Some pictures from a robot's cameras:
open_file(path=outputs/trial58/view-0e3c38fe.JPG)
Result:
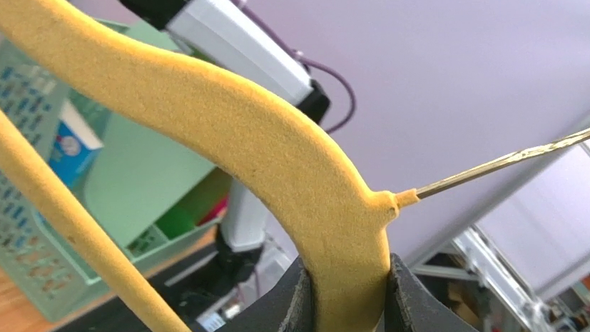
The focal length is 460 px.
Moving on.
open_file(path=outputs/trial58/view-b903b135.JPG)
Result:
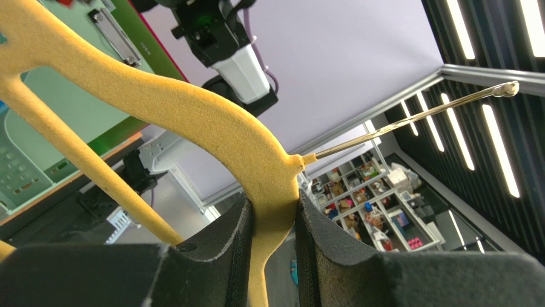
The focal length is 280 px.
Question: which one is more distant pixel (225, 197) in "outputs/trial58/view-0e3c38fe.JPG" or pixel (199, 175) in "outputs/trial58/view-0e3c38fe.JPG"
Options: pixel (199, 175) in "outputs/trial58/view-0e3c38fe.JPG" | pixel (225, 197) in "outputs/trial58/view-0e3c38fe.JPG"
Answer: pixel (225, 197) in "outputs/trial58/view-0e3c38fe.JPG"

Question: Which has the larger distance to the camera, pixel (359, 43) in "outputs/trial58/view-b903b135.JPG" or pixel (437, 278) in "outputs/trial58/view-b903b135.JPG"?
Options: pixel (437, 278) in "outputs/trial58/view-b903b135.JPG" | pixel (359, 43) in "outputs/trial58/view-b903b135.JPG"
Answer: pixel (359, 43) in "outputs/trial58/view-b903b135.JPG"

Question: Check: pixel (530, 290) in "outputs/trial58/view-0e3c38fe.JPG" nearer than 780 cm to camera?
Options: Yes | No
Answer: Yes

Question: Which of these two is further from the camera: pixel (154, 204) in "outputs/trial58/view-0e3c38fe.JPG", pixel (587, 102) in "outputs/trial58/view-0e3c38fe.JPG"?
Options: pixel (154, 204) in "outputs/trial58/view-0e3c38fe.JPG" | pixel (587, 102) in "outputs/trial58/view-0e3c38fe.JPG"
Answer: pixel (587, 102) in "outputs/trial58/view-0e3c38fe.JPG"

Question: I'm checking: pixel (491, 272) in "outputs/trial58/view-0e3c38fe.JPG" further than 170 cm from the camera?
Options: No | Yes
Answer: Yes

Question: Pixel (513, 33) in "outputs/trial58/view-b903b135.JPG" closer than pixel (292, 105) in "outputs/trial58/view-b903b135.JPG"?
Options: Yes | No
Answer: No

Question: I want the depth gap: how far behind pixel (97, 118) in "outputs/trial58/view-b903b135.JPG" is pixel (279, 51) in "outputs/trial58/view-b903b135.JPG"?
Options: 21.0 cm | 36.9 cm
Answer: 36.9 cm

